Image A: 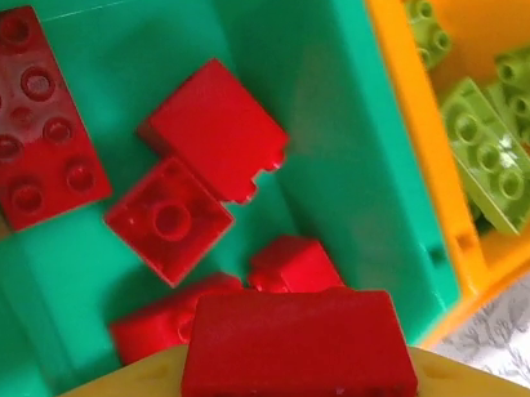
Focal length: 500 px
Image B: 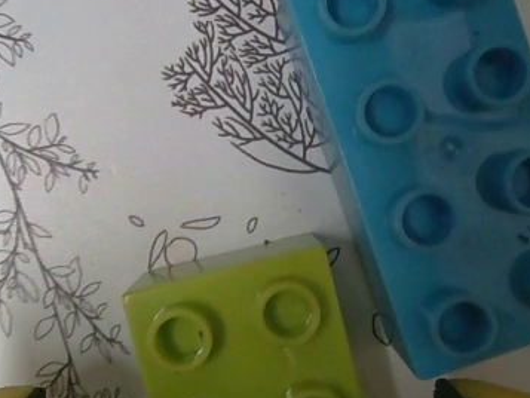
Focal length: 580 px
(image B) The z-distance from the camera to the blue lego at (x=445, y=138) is 9 cm.
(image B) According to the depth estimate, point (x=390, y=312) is 9 cm from the camera.
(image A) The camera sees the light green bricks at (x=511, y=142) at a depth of 21 cm.
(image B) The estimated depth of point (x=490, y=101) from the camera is 8 cm.
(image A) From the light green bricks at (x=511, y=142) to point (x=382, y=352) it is 17 cm.
